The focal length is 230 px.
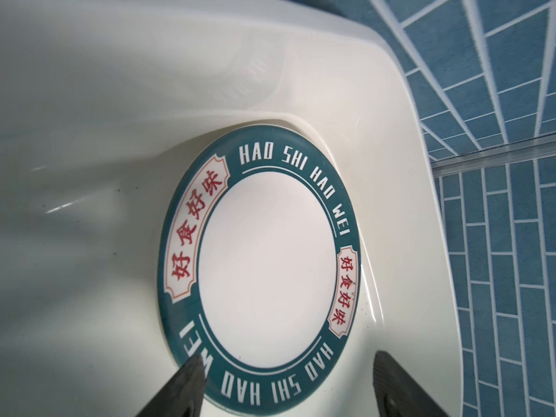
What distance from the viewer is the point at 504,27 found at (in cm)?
18.2

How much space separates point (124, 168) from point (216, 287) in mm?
77

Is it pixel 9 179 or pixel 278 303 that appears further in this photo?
pixel 278 303

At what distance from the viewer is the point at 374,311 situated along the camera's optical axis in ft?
0.850

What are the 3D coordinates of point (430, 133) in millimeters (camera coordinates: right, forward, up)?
(252, 384, 113)

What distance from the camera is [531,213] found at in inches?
17.95

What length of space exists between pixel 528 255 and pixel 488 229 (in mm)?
79

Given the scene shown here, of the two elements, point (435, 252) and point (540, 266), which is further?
point (540, 266)

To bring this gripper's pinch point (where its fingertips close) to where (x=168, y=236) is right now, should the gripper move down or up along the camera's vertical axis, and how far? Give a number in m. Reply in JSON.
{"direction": "up", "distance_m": 0.045}

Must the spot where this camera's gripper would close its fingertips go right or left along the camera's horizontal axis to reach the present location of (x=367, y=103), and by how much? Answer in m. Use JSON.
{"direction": "right", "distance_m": 0.062}

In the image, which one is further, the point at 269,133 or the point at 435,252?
the point at 435,252

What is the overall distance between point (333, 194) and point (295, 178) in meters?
0.043

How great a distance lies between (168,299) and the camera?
4.55 inches

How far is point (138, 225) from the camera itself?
0.390 feet

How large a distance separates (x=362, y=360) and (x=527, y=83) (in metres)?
0.340

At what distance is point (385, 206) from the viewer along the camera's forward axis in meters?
0.221

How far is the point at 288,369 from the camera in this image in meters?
0.162

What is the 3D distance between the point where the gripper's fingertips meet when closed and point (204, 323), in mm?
62

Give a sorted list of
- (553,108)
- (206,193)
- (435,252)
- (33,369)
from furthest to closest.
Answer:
(553,108) → (435,252) → (206,193) → (33,369)

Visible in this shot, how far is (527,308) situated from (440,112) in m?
0.454

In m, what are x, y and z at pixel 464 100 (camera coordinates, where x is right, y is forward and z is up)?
(0.228, 0.286, 0.122)

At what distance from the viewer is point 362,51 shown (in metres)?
0.131

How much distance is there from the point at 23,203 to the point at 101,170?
28 mm

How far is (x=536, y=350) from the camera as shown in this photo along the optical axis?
1.420 ft

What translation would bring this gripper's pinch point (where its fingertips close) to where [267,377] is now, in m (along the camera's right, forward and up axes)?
(-0.010, 0.061, -0.049)

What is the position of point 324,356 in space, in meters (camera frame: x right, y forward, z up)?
(0.038, 0.180, -0.112)

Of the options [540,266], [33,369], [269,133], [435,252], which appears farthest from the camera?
[540,266]
